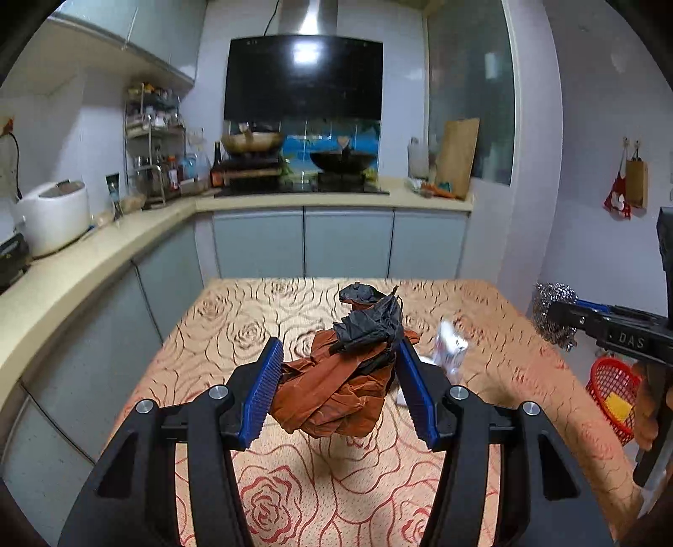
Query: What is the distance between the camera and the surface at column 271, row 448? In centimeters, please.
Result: 21 centimeters
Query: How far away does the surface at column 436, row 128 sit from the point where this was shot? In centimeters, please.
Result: 125 centimeters
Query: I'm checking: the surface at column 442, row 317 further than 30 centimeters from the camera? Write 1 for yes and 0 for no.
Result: 1
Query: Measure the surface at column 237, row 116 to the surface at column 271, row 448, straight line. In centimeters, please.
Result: 142 centimeters
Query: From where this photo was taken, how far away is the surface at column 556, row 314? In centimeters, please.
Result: 16 centimeters
